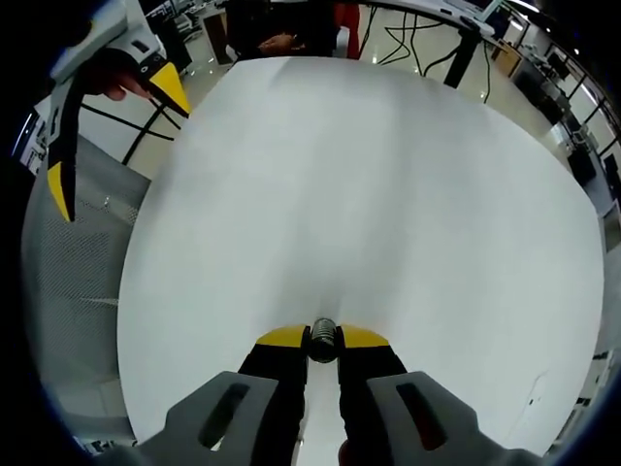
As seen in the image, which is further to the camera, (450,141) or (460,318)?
(450,141)

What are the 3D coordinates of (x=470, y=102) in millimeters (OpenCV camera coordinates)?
(257, -229, 219)

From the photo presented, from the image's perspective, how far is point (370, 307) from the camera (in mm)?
148

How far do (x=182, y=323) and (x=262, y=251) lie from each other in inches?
4.11

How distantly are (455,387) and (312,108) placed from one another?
0.332m

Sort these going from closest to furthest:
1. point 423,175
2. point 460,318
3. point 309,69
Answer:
point 460,318 < point 423,175 < point 309,69

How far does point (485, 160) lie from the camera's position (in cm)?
18.5

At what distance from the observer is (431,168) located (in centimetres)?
18.0

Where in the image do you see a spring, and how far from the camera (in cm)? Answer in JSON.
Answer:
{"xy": [322, 344], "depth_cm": 9.5}

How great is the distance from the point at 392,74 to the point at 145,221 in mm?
398

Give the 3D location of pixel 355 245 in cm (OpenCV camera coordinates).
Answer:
(2.9, 0.6, 16.1)

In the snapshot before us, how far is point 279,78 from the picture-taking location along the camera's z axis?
0.747 feet

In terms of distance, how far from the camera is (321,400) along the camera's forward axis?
0.127m

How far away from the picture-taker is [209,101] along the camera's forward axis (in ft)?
0.731

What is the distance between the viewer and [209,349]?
0.458 ft

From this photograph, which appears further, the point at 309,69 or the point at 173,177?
the point at 309,69

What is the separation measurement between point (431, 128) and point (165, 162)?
0.332 meters

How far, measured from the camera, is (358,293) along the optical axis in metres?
0.151
